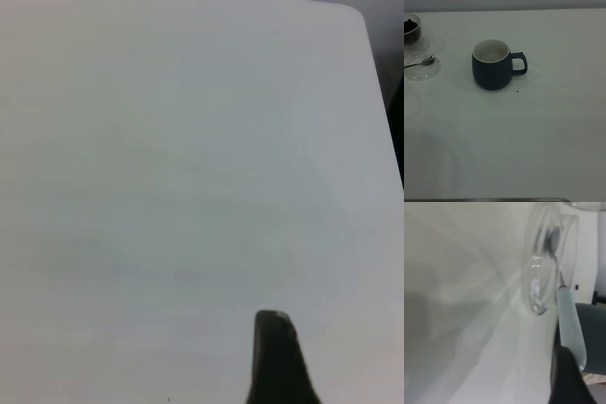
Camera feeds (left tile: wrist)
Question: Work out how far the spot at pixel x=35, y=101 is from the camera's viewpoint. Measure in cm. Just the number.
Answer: 60

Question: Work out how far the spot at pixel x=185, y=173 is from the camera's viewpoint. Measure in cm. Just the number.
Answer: 58

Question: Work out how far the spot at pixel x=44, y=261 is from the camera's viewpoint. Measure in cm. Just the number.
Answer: 50

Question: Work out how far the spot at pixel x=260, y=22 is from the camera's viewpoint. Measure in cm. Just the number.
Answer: 72

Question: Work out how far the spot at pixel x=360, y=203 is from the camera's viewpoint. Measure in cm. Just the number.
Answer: 59

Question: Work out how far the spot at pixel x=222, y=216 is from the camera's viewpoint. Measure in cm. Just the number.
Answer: 56

